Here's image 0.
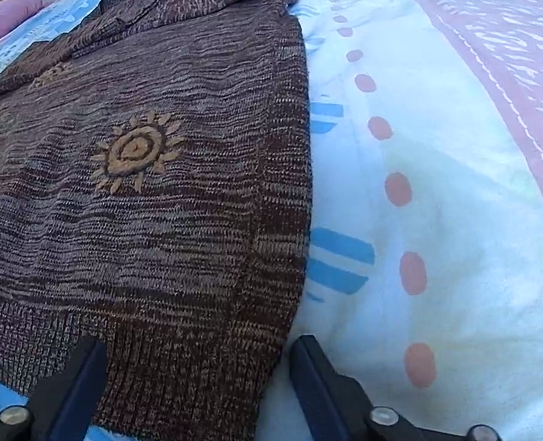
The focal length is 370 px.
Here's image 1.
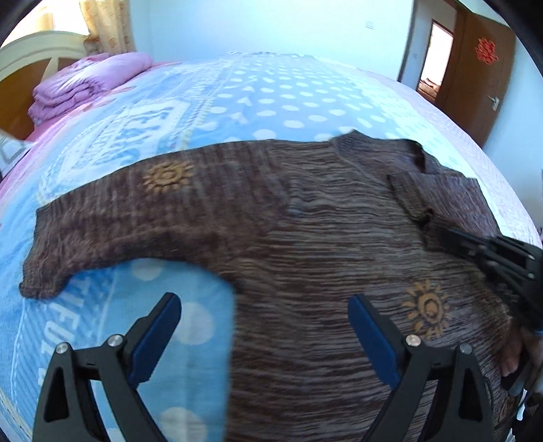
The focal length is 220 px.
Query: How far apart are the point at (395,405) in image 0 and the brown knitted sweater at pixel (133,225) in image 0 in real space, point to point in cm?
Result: 12.3 cm
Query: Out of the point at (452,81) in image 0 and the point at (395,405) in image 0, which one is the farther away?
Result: The point at (452,81) in image 0 sits farther back.
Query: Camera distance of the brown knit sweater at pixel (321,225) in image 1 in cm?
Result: Close to 18.0 cm.
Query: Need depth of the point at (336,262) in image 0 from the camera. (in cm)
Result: Close to 12.7 cm.
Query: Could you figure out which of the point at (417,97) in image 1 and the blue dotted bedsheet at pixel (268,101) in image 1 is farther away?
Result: Looks like the point at (417,97) in image 1.
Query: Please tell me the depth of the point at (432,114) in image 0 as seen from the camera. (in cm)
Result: 15.4 cm or so.
